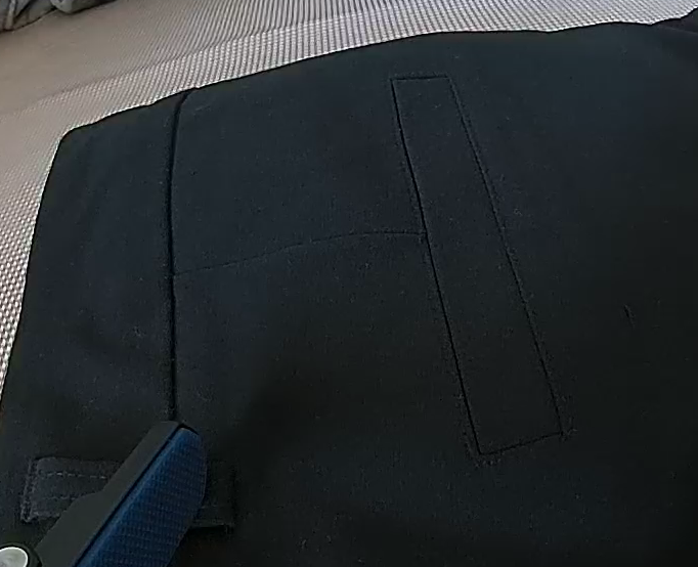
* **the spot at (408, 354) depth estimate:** 5.1 inches.
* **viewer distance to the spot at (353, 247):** 5.8 inches.
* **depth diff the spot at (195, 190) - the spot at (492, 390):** 1.6 inches.
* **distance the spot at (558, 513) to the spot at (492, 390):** 1.1 inches.
